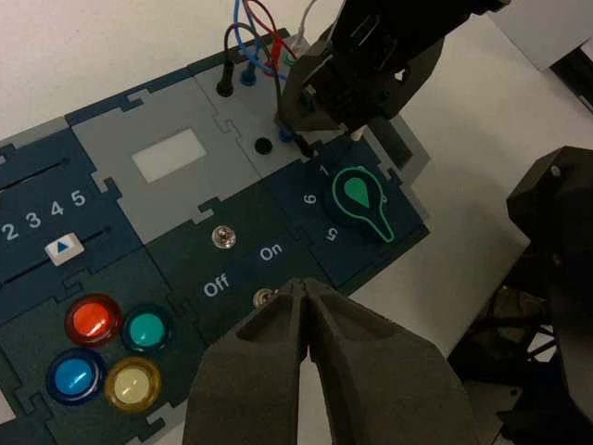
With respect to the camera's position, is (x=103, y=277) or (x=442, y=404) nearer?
(x=442, y=404)

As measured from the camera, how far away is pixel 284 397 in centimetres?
7.0

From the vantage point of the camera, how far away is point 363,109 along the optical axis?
0.19m

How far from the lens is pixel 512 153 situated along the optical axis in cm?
49.3

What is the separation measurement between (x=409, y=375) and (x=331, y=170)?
10.04 inches

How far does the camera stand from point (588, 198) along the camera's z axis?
32.8 centimetres

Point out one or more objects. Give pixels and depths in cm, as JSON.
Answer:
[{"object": "green knob", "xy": [360, 197], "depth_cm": 30.0}]

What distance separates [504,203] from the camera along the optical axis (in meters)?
0.46

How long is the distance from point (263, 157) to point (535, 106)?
41.7 cm

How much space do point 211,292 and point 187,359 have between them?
0.04 m

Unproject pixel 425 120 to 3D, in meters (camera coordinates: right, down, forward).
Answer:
(0.147, -0.117, 0.464)

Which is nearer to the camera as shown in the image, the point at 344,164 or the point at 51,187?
the point at 51,187

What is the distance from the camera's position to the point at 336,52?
178mm

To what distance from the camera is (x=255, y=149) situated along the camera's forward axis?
307mm

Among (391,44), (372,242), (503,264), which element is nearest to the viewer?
(391,44)

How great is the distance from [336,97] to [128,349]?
191mm

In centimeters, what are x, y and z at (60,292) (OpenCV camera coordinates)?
(-14.6, 4.3, 24.0)

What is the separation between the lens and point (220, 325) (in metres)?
0.27
